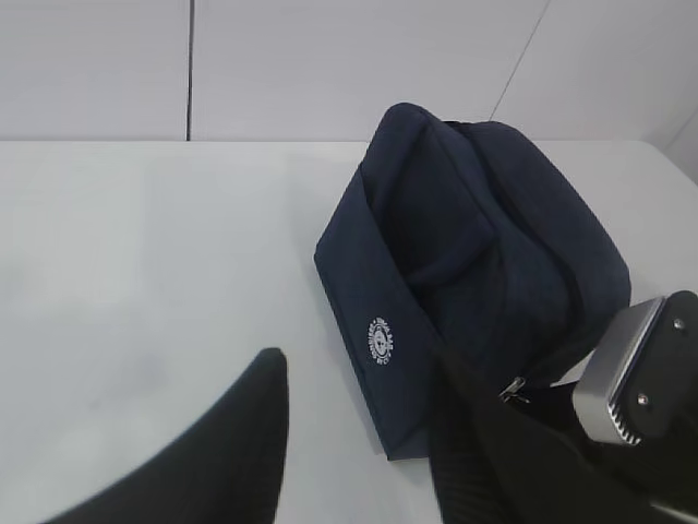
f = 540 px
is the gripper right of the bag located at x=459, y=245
No.
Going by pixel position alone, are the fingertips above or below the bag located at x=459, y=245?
In the photo, the fingertips are below the bag located at x=459, y=245.
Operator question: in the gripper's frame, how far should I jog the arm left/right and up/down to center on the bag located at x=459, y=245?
It's 67 mm right and 49 mm down in the gripper's frame.
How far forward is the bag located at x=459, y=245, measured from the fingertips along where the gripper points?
About 216 mm, forward only.
